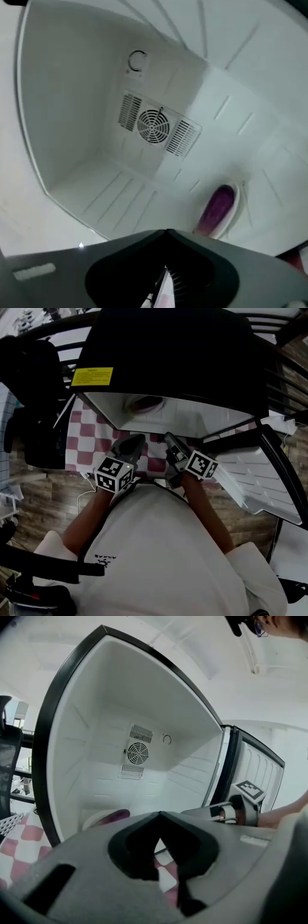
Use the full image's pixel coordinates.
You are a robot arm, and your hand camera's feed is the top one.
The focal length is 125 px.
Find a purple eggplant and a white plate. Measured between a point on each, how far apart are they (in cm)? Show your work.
Purple eggplant: at (217, 208), depth ≈ 25.5 cm
White plate: at (238, 193), depth ≈ 25.3 cm
Difference across the image ≈ 5.7 cm
Depth difference = 25.5 - 25.3 = 0.2 cm
Distance = √(difference across the image² + depth difference²) = √(5.7² + 0.2²) = 5.7 cm
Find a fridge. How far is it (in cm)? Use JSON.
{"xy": [84, 126], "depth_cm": 25.3}
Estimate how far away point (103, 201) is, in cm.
29.5
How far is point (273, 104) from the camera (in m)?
0.182
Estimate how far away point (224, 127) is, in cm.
25.1
